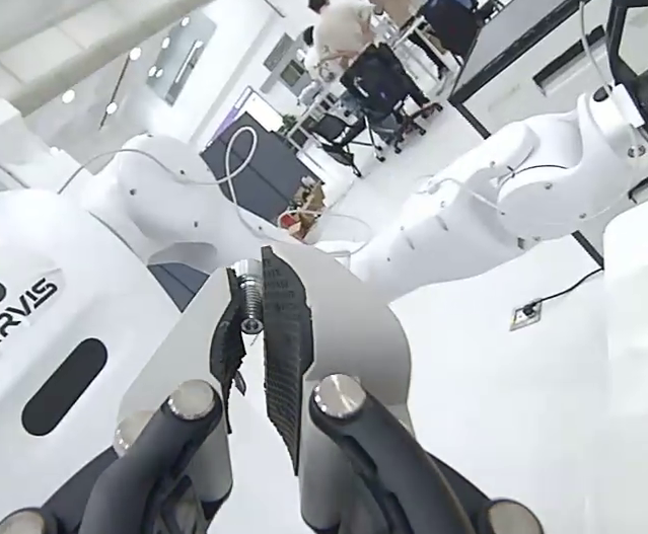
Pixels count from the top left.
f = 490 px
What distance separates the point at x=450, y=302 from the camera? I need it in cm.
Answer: ~221.7 cm
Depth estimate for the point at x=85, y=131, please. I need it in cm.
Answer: ~524.7 cm
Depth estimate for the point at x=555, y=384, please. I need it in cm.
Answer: ~135.3 cm
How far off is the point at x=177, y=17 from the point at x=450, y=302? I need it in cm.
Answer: ~408.2 cm
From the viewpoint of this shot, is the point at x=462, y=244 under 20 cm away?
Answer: no
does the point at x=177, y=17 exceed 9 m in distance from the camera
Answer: no
